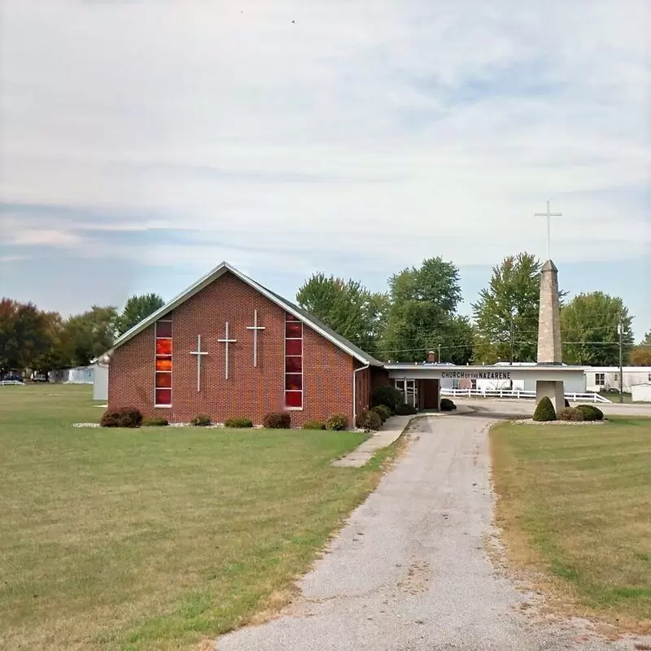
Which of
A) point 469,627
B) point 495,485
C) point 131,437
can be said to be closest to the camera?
point 469,627

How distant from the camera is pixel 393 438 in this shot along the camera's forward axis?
94.2ft

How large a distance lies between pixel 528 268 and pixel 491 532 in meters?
70.0

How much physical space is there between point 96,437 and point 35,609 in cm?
2001

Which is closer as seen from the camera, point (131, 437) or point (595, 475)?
point (595, 475)

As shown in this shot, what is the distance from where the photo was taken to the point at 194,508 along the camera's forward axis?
13273 mm

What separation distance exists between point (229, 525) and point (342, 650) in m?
5.84

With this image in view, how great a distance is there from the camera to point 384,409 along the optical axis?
37188mm

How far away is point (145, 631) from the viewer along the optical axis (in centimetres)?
667

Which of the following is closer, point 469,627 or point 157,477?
point 469,627

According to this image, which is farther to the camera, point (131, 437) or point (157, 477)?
point (131, 437)

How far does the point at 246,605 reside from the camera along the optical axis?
24.4 feet

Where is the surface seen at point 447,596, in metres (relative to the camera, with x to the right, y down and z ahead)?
(1.32, 2.93, 7.93)

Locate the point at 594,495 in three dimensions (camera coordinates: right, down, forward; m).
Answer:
(5.71, 3.62, 15.58)

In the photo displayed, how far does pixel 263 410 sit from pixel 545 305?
18430mm

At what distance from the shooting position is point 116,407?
1363 inches

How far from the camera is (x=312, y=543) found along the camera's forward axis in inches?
409

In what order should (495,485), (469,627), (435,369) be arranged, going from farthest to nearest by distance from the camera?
(435,369)
(495,485)
(469,627)

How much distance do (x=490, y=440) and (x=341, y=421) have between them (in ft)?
22.0

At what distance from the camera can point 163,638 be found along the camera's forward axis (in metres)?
6.46

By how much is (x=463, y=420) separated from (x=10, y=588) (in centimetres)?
3289

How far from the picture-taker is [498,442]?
27828mm

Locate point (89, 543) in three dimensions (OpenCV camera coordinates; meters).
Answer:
(-3.39, 3.14, 10.56)
